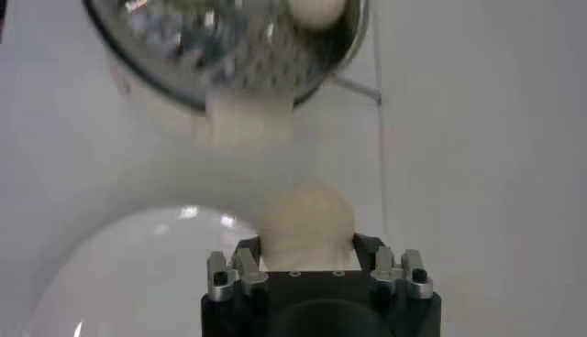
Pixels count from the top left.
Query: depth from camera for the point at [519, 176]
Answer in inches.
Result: Around 15.3 in.
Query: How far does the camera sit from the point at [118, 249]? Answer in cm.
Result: Roughly 38.0 cm.
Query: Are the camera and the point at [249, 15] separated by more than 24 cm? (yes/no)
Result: Yes.
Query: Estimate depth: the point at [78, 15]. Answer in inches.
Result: Somewhere near 16.3 in.
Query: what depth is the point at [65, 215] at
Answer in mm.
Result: I'd say 373 mm.
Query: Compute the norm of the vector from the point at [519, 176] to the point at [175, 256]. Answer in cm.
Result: Approximately 46.9 cm.
